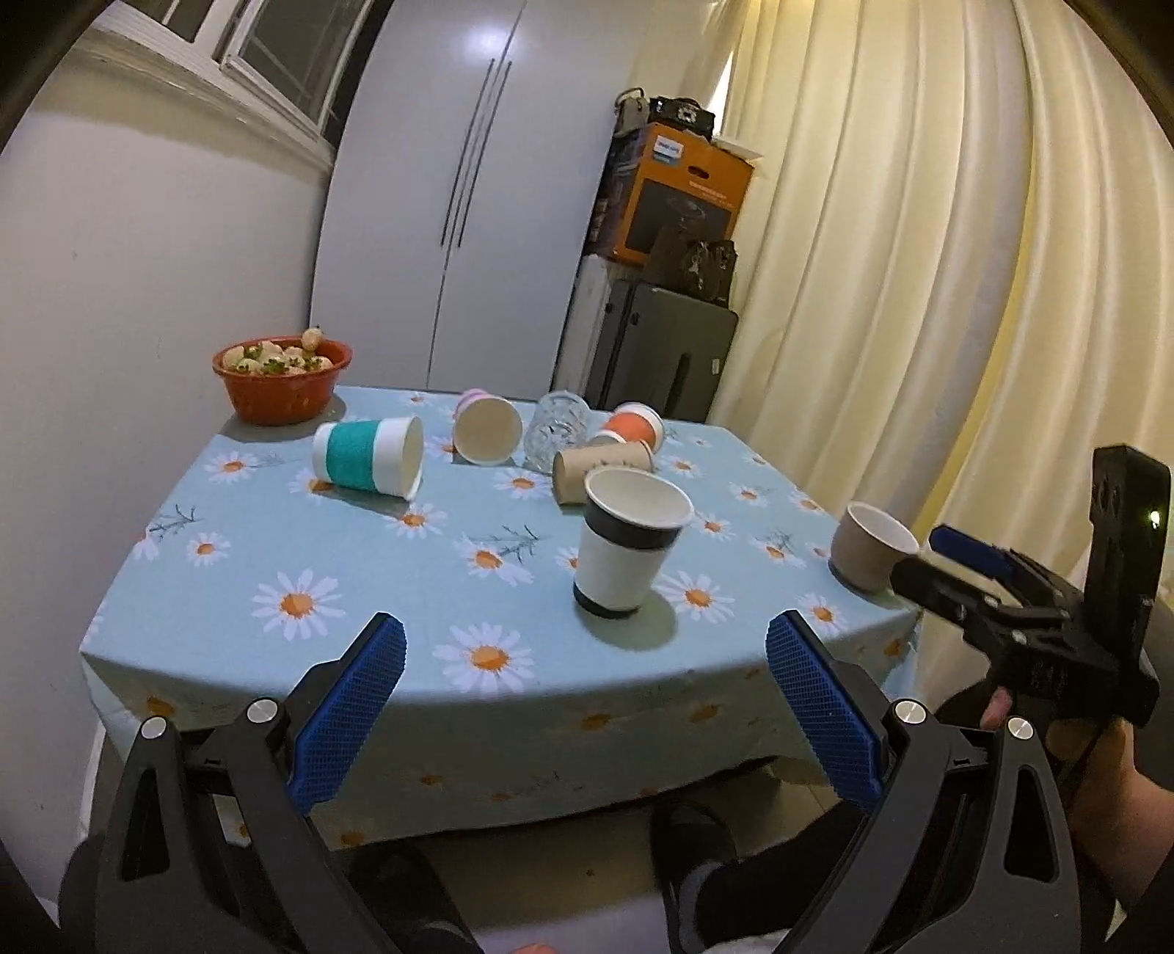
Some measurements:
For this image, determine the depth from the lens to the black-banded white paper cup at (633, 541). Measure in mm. It's about 282 mm away.
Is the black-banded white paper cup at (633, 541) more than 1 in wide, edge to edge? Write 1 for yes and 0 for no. 1
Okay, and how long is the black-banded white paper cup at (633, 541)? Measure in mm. 106 mm or so.
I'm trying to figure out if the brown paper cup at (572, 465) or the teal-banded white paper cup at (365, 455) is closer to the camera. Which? Looks like the teal-banded white paper cup.
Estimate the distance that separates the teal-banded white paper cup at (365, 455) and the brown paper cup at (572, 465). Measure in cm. 18.9 cm or so.
